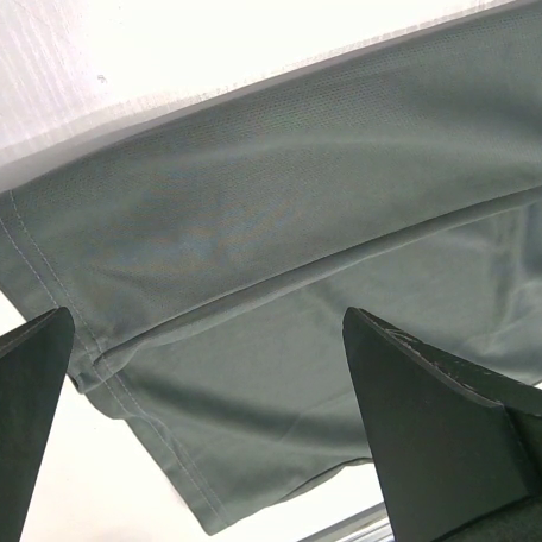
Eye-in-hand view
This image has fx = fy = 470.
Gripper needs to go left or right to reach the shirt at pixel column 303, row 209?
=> Right
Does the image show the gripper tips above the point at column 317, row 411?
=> Yes
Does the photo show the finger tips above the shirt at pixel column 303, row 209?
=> No
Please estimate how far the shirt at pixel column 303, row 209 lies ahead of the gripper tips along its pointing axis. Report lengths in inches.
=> 3.2 in
